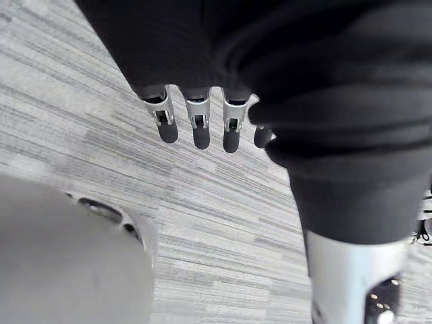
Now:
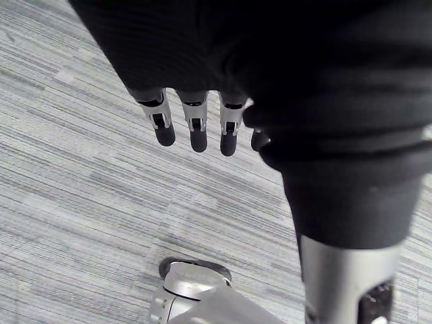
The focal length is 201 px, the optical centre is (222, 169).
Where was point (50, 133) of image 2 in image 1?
[27, 80]
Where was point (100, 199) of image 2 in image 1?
[100, 160]
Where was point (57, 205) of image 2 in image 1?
[51, 167]
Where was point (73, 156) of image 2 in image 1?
[62, 111]
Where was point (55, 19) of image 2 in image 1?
out of view
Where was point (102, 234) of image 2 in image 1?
[107, 196]
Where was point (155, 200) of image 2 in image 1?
[158, 162]
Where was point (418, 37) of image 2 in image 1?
on the gripper
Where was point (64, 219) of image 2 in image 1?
[62, 182]
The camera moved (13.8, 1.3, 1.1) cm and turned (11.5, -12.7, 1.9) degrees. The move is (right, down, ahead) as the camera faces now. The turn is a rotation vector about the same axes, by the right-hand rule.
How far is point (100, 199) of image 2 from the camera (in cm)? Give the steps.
Same point in image 1: (100, 160)
Lens distortion: small
Corrected for the turn = (100, 160) rotated by (-11.5, 12.7, -1.9) degrees = (154, 203)
Shift in x = 154 - 100 = 54 px
Pixels from centre = 154 - 222 = -68 px
Depth = (focal length * move right - pixels from centre * move ahead) / shift = (201 * 13.8 - (-68) * 1.1) / 54 = (2773.8 - (-74.8)) / 54 = 2848.6 / 54 = 52.8 cm
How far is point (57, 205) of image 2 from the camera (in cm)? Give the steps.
Same point in image 1: (51, 167)
Lens distortion: small
Corrected for the turn = (51, 167) rotated by (-11.5, 12.7, -1.9) degrees = (115, 210)
Shift in x = 115 - 57 = 58 px
Pixels from centre = 115 - 222 = -107 px
Depth = (focal length * move right - pixels from centre * move ahead) / shift = (201 * 13.8 - (-107) * 1.1) / 58 = (2773.8 - (-117.7)) / 58 = 2891.5 / 58 = 49.9 cm
